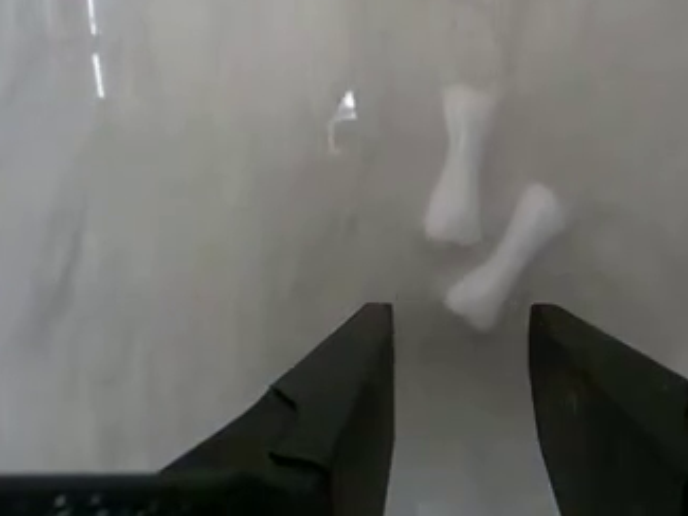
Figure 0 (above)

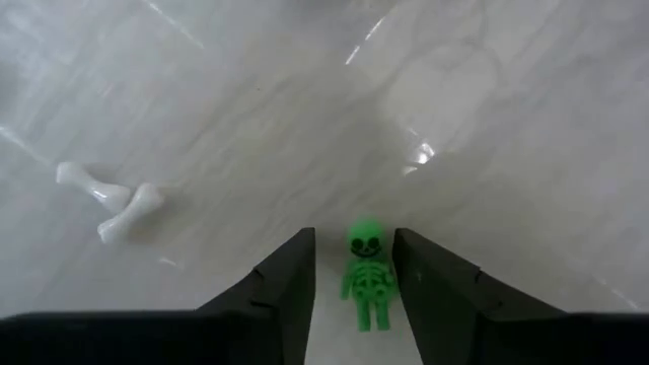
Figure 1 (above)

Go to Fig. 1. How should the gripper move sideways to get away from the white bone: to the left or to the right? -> Right.
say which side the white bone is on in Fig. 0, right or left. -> Right.
